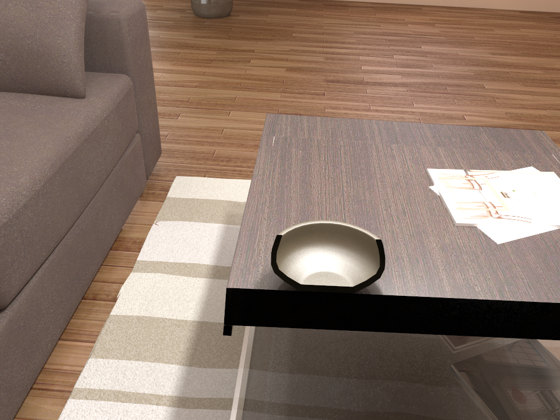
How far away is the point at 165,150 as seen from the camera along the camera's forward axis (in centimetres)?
248

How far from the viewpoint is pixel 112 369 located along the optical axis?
4.50 feet

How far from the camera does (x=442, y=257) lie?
962 millimetres

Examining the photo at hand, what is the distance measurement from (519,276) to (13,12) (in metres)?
1.56

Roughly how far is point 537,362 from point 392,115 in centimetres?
210

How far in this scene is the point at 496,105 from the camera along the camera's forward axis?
10.4 feet

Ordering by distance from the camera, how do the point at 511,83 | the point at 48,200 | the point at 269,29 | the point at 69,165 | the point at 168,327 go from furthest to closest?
the point at 269,29 → the point at 511,83 → the point at 168,327 → the point at 69,165 → the point at 48,200

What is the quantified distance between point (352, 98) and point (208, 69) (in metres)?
1.11

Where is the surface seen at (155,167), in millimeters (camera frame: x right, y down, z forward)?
(-600, -207, 2339)

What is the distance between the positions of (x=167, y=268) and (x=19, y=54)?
828 mm

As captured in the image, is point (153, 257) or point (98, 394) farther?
point (153, 257)

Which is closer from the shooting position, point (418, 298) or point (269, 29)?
point (418, 298)

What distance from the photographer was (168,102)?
301 cm

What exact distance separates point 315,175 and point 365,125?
36cm

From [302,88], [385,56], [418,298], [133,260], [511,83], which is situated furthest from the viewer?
[385,56]

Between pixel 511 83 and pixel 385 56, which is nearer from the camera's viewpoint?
pixel 511 83

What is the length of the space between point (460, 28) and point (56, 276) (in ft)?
15.6

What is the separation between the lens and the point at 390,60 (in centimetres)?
389

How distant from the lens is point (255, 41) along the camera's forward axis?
4.22 m

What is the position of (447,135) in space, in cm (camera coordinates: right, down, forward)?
(49, -22, 143)

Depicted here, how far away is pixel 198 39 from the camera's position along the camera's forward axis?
4.19 m

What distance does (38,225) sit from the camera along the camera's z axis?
1216 millimetres

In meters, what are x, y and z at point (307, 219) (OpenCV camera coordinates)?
(0.06, 0.02, 1.05)
